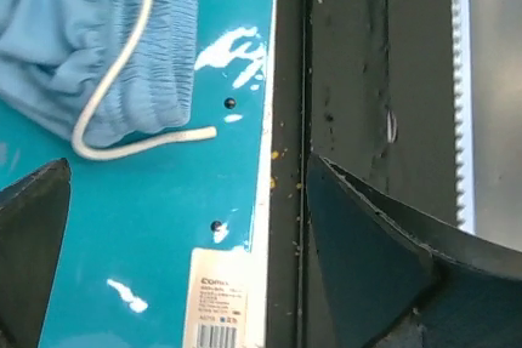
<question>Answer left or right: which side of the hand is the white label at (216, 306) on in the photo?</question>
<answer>Right</answer>
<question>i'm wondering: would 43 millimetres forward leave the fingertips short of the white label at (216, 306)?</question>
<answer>No</answer>
